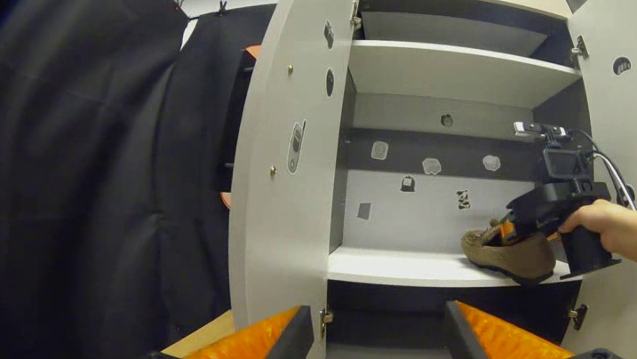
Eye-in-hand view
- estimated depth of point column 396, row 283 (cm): 38
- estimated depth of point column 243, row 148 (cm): 19
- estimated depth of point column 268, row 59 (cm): 19
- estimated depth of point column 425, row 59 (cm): 48
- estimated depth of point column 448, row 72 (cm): 51
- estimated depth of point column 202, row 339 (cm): 66
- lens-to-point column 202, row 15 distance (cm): 100
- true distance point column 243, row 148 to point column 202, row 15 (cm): 125
